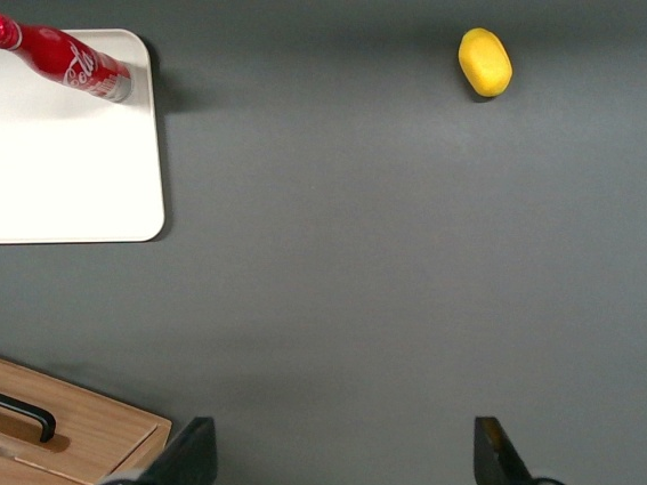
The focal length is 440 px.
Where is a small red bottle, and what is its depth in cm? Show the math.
Location: (55, 54)
Edges: (51, 78), (72, 37)
Span in pixels = √((72 - 51)² + (78 - 37)²) = 46 px
True span ≈ 5.0 cm
Distance = focal length × true span / span in pixels = 440 × 5.0 / 46 = 47.8 cm
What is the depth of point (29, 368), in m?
0.64
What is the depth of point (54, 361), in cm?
63.6
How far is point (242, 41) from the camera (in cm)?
56.8
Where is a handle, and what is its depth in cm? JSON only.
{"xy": [6, 402], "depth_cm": 52.1}
